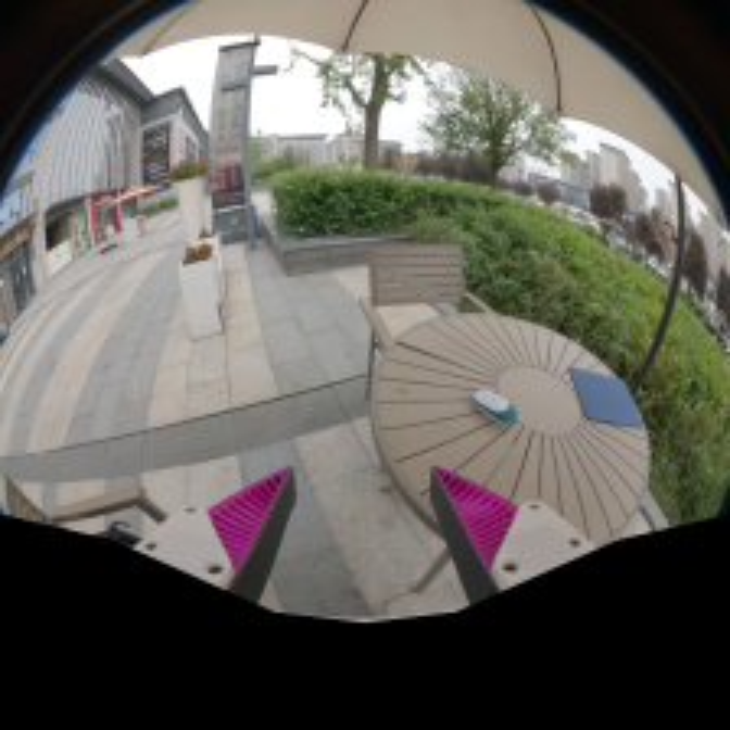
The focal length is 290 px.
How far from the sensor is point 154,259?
3978 mm

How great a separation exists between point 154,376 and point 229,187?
3725 mm

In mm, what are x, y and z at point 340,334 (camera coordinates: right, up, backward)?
(-188, 227, -2151)

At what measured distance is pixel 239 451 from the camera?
130.4cm

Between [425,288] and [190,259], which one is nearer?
[425,288]

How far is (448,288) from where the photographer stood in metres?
1.289

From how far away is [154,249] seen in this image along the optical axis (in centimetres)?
457.5

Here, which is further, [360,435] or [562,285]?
[562,285]

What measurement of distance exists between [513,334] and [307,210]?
2951mm

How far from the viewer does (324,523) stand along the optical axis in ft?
3.601

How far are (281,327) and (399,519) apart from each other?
1675 millimetres

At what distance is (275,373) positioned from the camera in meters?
1.778

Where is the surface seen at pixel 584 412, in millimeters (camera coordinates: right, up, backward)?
(533, -117, -530)

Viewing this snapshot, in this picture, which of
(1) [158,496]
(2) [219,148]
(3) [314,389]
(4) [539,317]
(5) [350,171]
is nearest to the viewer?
(1) [158,496]

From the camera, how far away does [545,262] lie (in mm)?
1851

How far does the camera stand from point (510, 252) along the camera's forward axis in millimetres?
2367

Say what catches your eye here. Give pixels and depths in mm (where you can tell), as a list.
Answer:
- green hedge (490, 236): 2443 mm
- pale planter box (203, 281): 1832 mm
- small pale mouse (493, 405): 528 mm
- dark blue mouse mat (607, 399)
- parasol pole (669, 311)
- round wooden slatted table (490, 451): 471 mm

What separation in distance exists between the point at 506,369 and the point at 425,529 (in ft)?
2.760
